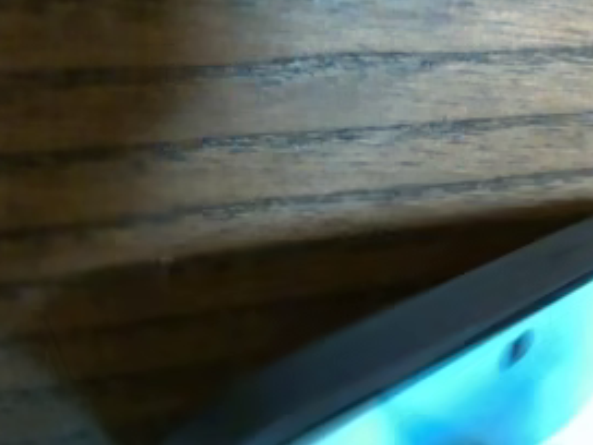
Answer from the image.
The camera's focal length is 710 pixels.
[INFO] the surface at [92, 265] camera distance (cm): 7.9
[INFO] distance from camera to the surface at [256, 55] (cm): 7.3
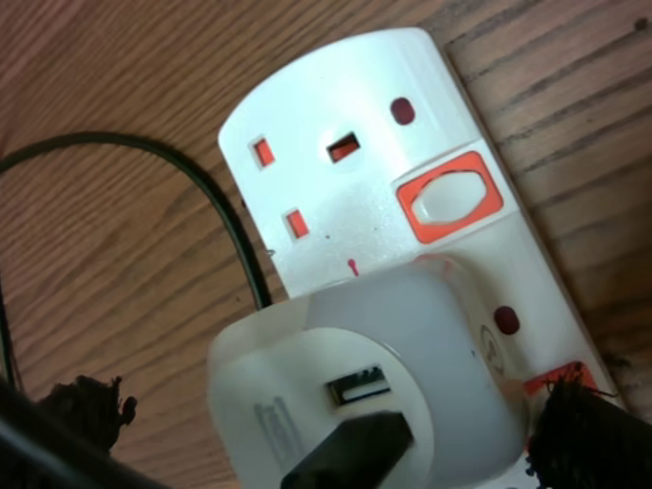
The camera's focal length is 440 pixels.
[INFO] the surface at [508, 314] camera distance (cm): 10.1
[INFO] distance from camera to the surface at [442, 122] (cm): 10.4
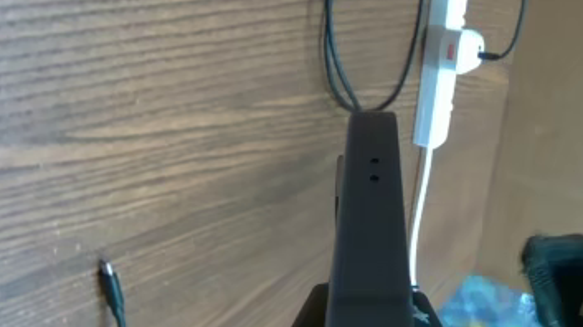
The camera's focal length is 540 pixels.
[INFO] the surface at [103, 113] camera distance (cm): 31.4
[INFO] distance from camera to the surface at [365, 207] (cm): 9.1
